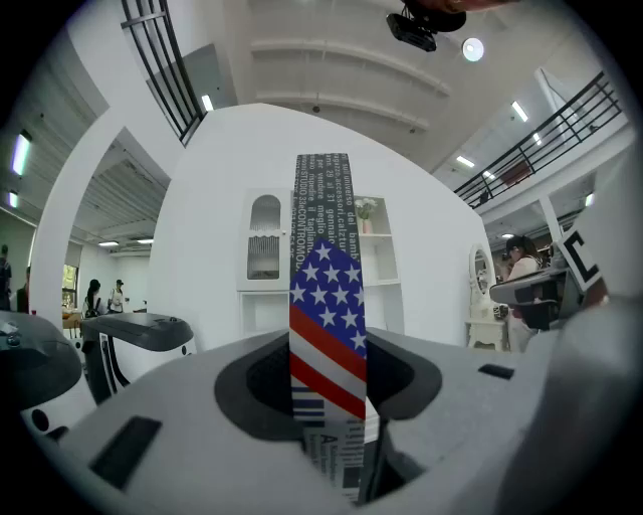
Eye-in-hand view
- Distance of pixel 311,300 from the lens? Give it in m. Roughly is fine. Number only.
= 0.1
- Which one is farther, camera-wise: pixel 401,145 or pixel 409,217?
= pixel 401,145
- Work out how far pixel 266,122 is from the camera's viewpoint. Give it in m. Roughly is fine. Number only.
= 1.3
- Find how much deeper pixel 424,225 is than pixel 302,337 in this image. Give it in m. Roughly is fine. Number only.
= 1.2
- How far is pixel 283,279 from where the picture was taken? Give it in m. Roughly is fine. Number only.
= 0.8
